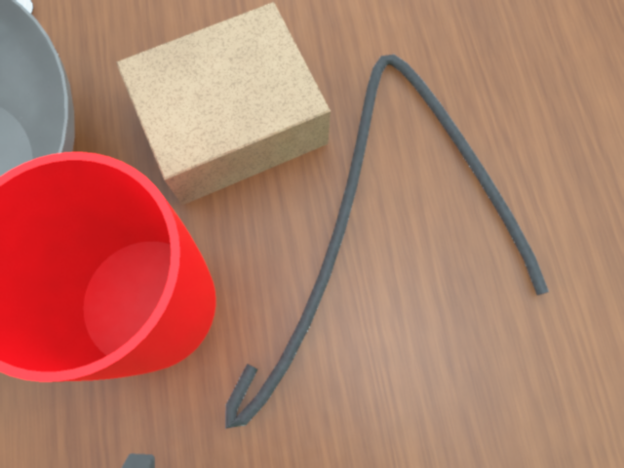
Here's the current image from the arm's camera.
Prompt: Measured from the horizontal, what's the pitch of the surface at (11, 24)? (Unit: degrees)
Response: 62 deg.

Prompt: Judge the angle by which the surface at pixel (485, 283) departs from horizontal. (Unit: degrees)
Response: 0 deg.

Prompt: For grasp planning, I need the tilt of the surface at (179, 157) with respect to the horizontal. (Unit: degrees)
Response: 0 deg.

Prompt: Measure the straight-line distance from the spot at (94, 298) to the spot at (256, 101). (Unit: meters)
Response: 0.130 metres.

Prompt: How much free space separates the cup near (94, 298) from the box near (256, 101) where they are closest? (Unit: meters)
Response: 0.018 metres.

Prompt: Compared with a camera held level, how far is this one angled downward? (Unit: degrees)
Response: 74 deg.

